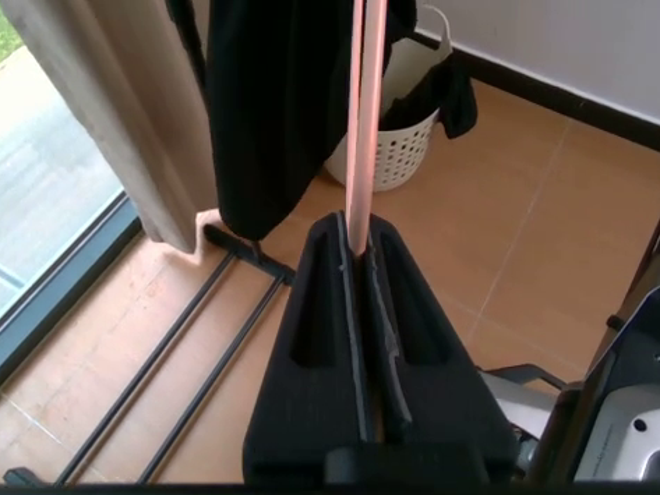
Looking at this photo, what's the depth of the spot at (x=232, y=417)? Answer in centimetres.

108.3 cm

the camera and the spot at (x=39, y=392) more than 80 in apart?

no

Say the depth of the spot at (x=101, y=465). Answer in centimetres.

103.3 cm

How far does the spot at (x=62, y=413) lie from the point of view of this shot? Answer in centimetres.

108.9 cm

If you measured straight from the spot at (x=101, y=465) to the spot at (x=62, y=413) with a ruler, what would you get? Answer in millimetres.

169 mm

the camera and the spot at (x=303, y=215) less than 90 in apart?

yes

